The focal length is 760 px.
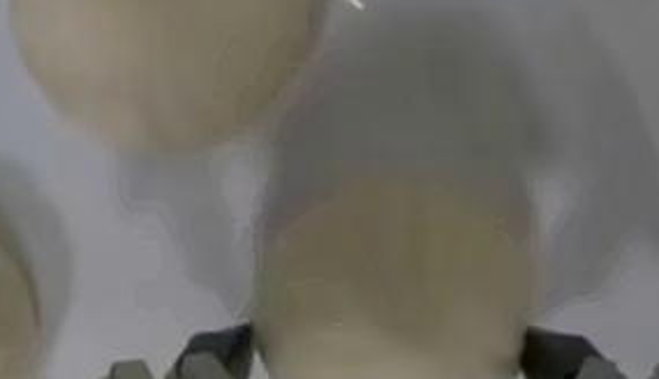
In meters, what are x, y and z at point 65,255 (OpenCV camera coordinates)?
(-0.080, 0.020, 0.233)

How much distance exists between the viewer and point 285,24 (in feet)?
0.682

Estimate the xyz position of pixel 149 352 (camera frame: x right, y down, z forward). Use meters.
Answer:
(-0.056, 0.050, 0.238)

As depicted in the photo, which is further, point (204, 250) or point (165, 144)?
point (204, 250)

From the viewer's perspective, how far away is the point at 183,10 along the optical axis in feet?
0.651

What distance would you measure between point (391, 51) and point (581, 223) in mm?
78

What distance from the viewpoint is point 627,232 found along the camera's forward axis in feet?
0.749

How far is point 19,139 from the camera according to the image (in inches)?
8.96

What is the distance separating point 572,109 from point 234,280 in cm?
11.4

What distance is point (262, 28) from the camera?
205 mm

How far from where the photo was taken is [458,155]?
23.0 centimetres

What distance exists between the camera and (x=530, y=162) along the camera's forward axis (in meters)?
0.228

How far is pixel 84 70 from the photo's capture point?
0.203 meters

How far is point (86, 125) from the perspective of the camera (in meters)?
0.212

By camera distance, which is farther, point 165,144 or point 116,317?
point 116,317

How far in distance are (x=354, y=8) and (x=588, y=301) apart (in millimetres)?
115

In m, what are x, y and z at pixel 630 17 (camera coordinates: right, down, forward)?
(0.094, -0.054, 0.231)

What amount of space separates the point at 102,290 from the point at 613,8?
0.180 meters

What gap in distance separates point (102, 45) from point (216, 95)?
0.032 m
